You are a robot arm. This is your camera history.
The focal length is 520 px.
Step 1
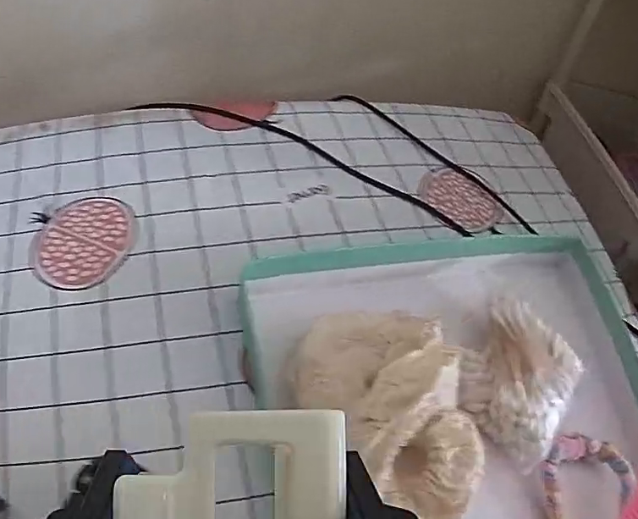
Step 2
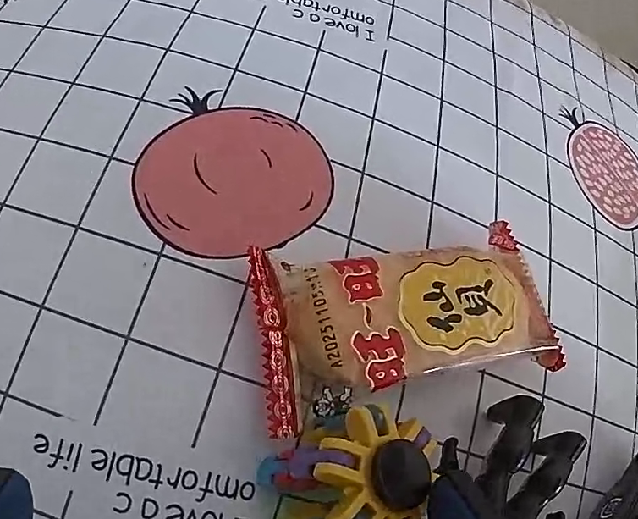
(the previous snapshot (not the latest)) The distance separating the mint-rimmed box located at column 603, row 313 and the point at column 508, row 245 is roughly 8.0cm.
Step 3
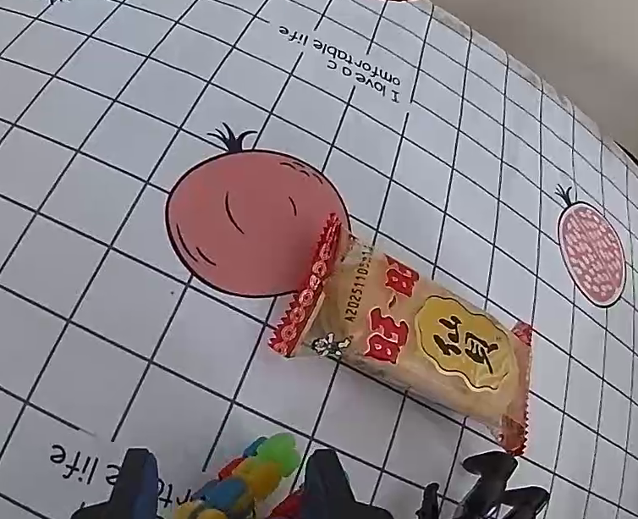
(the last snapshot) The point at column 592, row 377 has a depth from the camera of 23.7cm.
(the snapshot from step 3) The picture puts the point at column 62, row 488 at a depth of 12.8cm.
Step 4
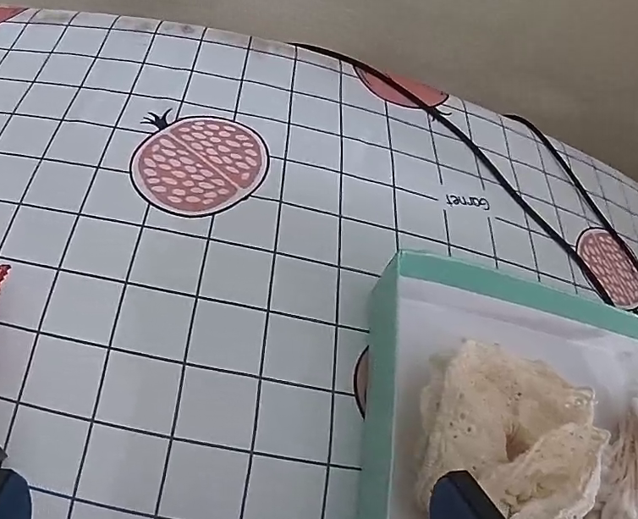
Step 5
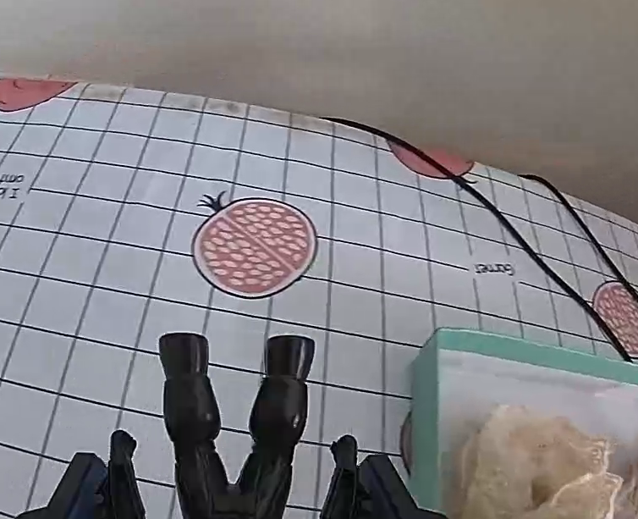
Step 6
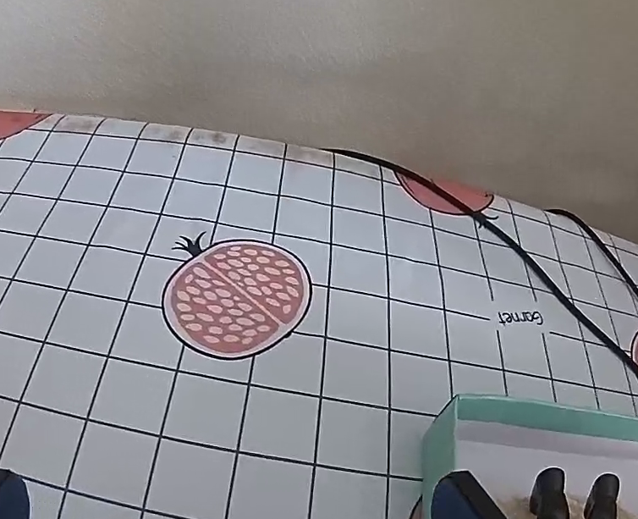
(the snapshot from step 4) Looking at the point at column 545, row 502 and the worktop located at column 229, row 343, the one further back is the worktop located at column 229, row 343.
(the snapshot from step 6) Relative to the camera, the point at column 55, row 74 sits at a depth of 36.3cm.
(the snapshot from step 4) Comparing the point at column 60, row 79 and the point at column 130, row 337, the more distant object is the point at column 60, row 79.
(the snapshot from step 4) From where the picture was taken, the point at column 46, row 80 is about 25.3cm away.
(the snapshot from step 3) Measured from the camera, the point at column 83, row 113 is 18.3cm away.
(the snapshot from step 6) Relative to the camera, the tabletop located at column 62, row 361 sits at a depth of 18.9cm.
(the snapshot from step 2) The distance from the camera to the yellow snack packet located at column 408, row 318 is 14.6cm.
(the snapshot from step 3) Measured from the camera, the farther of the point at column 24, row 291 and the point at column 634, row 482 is the point at column 634, row 482.
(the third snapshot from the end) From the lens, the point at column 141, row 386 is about 17.8cm away.
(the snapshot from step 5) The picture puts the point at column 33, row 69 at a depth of 39.9cm.
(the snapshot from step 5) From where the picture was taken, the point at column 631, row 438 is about 25.2cm away.
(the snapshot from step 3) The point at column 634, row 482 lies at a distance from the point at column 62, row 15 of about 36.7cm.
